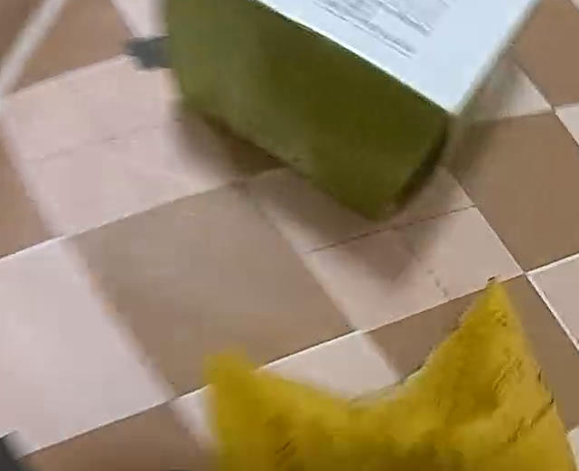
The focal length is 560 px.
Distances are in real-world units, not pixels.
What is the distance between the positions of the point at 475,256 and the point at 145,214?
8.0 centimetres

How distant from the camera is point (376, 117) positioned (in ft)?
0.30

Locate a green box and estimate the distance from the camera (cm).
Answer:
(307, 103), 10.1 cm

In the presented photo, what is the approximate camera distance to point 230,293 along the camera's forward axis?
4.87 inches

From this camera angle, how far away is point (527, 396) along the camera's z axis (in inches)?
4.69

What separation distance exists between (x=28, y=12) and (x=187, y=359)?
0.11m

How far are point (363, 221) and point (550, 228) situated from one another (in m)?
0.05

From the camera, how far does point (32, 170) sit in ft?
0.42

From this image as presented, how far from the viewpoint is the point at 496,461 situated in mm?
115

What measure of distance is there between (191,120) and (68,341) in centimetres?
5.9

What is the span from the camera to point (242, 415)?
11.6cm

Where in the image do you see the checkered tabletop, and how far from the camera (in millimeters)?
[63,284], 121 millimeters

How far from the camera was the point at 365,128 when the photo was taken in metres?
0.10

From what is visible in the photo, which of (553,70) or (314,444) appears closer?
(314,444)

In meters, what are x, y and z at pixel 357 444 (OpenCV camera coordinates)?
(0.014, 0.045, 0.114)

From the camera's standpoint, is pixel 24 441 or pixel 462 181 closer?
pixel 24 441

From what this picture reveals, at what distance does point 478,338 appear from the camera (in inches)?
4.80

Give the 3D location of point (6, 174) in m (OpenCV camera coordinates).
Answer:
(-0.073, -0.018, 0.128)

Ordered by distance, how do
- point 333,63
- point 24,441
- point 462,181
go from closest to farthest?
point 333,63
point 24,441
point 462,181
